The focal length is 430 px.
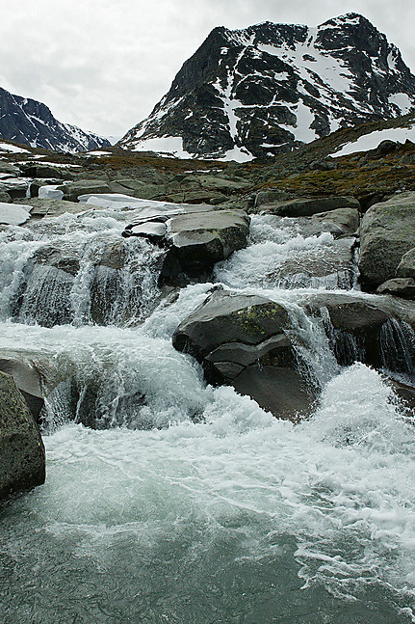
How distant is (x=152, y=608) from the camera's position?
504cm

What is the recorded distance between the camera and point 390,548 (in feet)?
19.9

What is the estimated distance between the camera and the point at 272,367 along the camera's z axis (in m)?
11.7

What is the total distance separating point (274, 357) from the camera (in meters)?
11.8

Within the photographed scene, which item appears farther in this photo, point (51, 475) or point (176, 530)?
point (51, 475)

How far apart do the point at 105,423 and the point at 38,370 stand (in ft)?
6.69

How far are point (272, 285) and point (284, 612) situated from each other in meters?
13.6

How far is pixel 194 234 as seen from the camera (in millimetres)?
18632

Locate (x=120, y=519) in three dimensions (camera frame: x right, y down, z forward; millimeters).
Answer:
(-1330, 3166, 6682)

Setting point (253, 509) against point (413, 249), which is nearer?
point (253, 509)

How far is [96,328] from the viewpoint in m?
15.9

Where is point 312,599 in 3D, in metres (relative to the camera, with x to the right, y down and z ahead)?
(1.23, 3.37, 5.19)

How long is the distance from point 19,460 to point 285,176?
46192 mm

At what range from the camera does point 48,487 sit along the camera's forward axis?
736 cm

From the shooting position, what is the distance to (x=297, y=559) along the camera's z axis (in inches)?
231

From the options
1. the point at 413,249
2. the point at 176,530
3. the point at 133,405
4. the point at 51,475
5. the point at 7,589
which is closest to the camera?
the point at 7,589

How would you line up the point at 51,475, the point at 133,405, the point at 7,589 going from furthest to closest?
the point at 133,405 > the point at 51,475 > the point at 7,589

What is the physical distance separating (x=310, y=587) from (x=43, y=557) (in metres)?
3.42

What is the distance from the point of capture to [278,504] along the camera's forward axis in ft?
23.4

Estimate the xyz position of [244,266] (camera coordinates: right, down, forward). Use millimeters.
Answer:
(1616, -2025, 19205)

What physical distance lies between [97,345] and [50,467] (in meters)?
4.72

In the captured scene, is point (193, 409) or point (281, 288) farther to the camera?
point (281, 288)

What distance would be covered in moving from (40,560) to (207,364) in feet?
22.2
